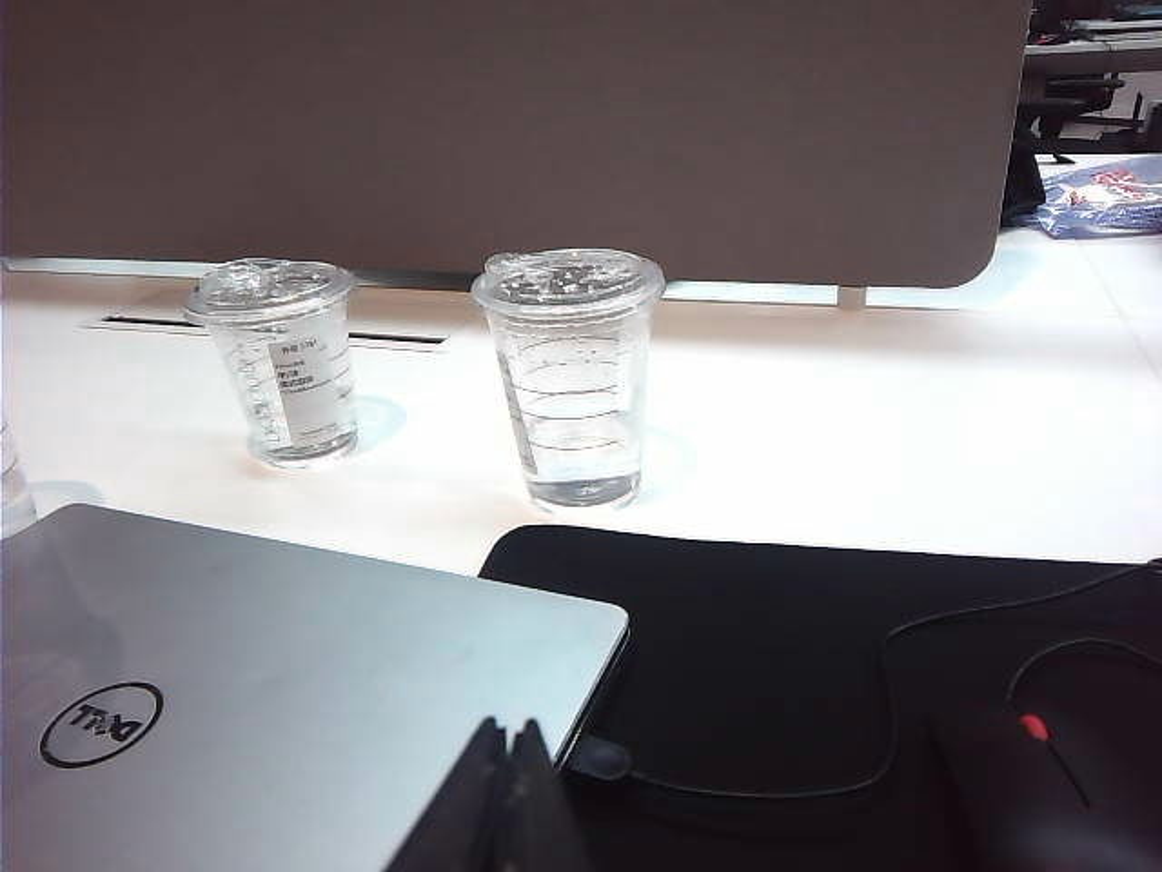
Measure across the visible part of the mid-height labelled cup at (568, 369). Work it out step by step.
True size ≈ 13.1 cm
Edges: (568, 249), (568, 504)
Size in the image = 504 − 249 = 255 px
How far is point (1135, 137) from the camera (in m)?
2.859
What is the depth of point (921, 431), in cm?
49.7
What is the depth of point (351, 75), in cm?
70.3
